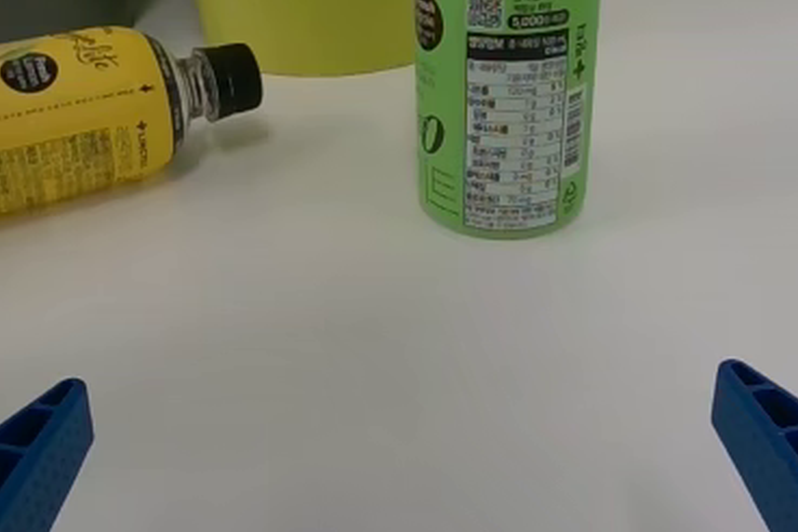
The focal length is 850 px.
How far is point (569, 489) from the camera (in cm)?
20.6
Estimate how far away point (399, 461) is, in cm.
21.5
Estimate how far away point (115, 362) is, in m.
0.252
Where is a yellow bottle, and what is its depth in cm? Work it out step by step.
Location: (44, 120)
Edges: (54, 34), (79, 192)
Apparent span = sqrt((79 - 54)**2 + (192 - 34)**2) = 160 px
Actual span ~ 6.2 cm
Distance = focal length * actual span / apparent span = 850 * 6.2 / 160 = 32.9 cm
